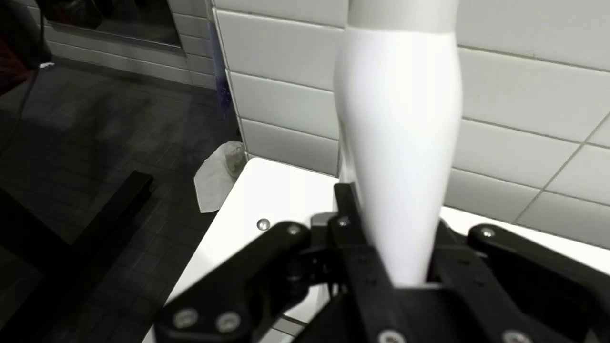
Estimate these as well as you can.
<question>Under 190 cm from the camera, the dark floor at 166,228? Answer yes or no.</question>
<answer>yes</answer>
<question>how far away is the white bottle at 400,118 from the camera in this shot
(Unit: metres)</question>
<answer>0.101 m</answer>
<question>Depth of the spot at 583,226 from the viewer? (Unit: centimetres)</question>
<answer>40.2 cm</answer>
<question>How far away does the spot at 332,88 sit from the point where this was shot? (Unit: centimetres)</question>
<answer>37.6 cm</answer>
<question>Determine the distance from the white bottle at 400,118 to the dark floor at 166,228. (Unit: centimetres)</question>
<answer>96.2 cm</answer>
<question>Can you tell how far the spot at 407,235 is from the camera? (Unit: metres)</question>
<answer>0.111 m</answer>
